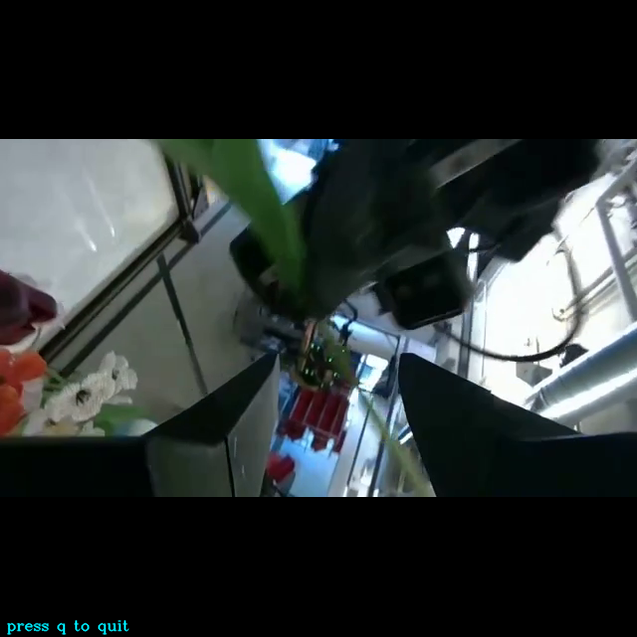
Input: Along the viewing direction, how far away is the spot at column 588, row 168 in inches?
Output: roughly 4.7 inches
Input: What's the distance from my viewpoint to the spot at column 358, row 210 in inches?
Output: roughly 5.1 inches
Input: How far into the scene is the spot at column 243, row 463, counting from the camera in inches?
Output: roughly 2.6 inches
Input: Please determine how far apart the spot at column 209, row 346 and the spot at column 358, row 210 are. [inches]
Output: roughly 124.2 inches
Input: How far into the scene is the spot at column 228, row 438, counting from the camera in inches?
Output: roughly 2.2 inches
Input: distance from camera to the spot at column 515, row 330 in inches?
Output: roughly 136.9 inches
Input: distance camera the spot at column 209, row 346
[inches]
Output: roughly 121.5 inches
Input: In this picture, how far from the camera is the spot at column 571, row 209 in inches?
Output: roughly 130.7 inches
